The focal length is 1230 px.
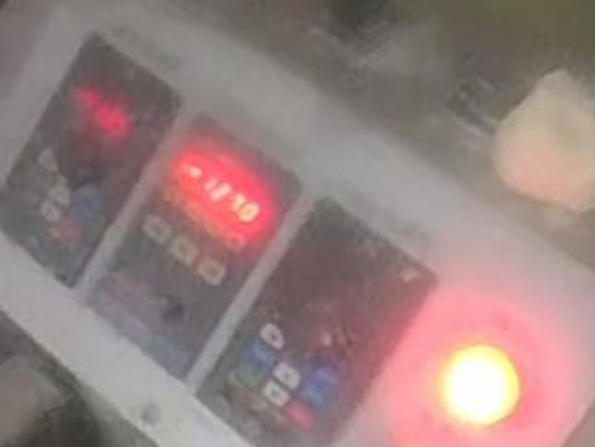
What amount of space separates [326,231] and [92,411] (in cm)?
14.2

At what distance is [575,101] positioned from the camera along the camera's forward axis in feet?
1.50

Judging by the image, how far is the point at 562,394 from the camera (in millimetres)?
452

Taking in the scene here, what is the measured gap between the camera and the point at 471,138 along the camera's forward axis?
0.49m

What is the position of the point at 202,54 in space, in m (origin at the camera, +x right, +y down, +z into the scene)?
(-0.042, -0.075, 0.546)

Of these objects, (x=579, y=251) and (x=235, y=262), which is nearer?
(x=579, y=251)

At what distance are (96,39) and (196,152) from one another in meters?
0.08

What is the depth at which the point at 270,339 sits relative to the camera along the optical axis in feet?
1.65

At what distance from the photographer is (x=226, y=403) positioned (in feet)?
1.67

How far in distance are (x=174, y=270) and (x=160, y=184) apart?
0.126 feet

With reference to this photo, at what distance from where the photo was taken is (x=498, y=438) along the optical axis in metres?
0.46

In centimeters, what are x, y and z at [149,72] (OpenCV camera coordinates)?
(-6.6, -6.8, 54.9)

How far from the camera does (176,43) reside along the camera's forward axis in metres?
0.55

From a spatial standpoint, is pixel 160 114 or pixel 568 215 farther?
pixel 160 114

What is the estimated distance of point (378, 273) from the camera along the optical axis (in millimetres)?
486

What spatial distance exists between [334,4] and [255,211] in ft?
0.32

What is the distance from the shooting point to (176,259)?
523 millimetres

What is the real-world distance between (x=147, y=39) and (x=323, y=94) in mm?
91

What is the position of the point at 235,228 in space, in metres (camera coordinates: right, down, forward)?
(-0.026, 0.002, 0.515)

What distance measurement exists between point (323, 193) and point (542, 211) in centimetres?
8.9

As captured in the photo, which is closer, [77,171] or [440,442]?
[440,442]
